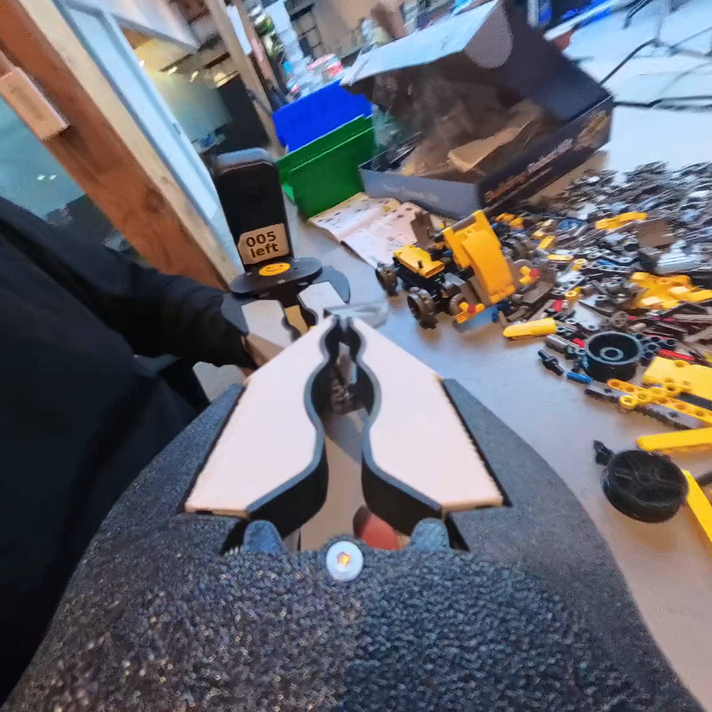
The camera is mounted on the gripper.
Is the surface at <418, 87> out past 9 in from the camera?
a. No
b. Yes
b
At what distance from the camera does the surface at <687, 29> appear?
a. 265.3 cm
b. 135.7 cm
a
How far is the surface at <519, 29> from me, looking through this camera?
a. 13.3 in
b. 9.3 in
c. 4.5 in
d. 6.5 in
a
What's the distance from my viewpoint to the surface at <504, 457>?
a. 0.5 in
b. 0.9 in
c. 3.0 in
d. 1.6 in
c
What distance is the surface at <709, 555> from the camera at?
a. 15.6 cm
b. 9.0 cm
a
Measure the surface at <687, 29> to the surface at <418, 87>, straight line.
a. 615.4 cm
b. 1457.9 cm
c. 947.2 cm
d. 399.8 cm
d
